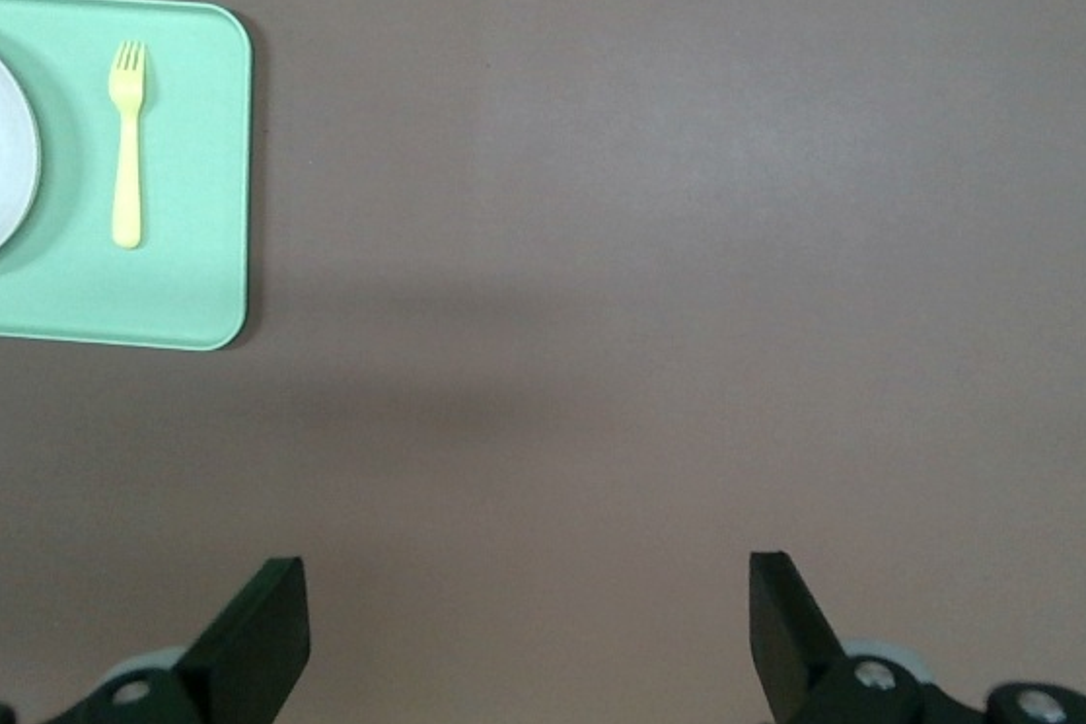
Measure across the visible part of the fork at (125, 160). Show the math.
True size ≈ 15.8 cm
Endpoints: (123, 248), (128, 41)
Apparent size = √((128 - 123)² + (248 - 41)²) = 207 px
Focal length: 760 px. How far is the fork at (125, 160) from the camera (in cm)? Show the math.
Depth = focal length × true size / apparent size = 760 × 15.8 / 207 = 58.0 cm
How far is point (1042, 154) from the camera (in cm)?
56.3
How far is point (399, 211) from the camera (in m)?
0.58
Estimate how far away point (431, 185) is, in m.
0.58
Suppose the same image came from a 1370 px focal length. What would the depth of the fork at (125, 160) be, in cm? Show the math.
Depth = focal length × true size / apparent size = 1370 × 15.8 / 207 = 104.6 cm
